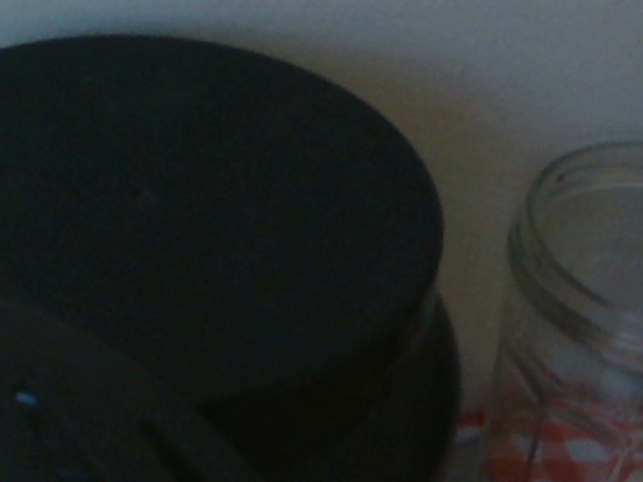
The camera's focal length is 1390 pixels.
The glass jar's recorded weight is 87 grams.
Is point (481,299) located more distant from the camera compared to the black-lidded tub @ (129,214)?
yep
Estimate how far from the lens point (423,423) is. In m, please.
0.27 m
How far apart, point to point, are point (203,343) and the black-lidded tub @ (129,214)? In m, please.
0.04 m
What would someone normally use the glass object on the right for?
A glass jar is normally used for storing food or other small items.
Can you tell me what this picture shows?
It is a dim close-up of a large dark container with a round black top beside an open glass jar, in front of a pale wall.
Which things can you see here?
A round black-topped container, an open glass jar, a dark curved object in the lower left corner, something red and white checked, and a pale wall.
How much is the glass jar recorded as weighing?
It is recorded as weighing 87 grams.
